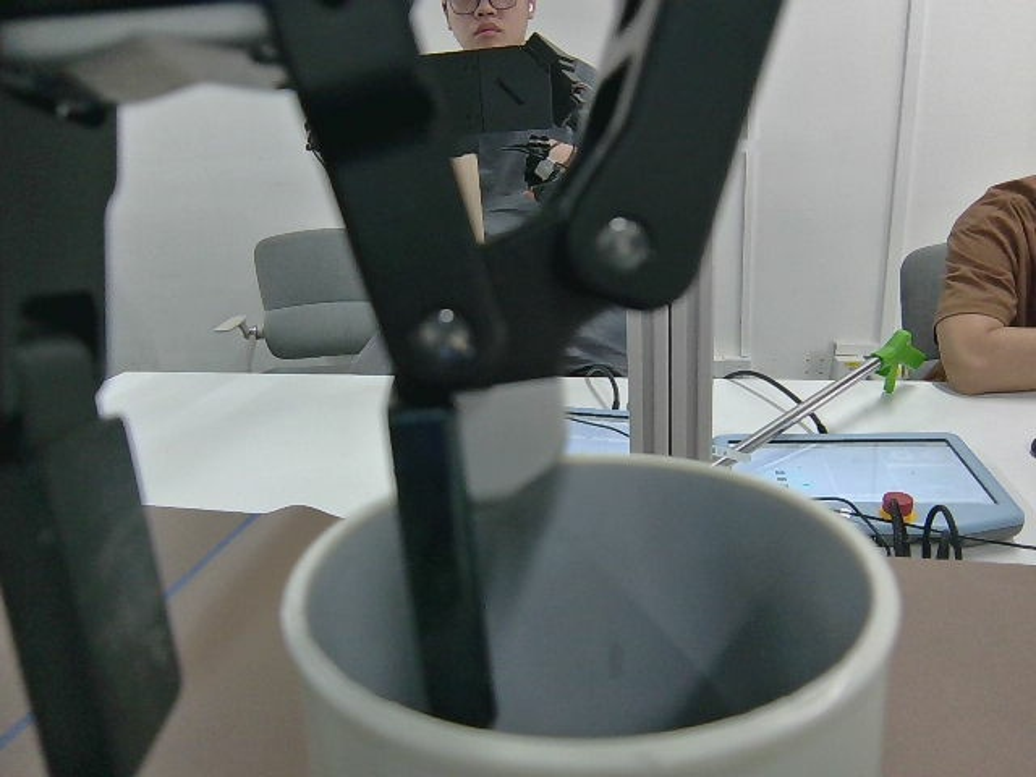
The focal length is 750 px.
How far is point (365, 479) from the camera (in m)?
1.006
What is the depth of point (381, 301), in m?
0.086
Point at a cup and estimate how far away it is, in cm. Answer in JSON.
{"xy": [692, 622], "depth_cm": 14.2}
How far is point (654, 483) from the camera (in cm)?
14.1
